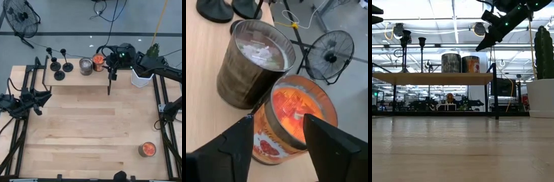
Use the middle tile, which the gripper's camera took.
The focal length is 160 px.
Question: Distance of the orange can located at [294, 118] from the gripper fingertips in mm? Digits only.
Answer: 53

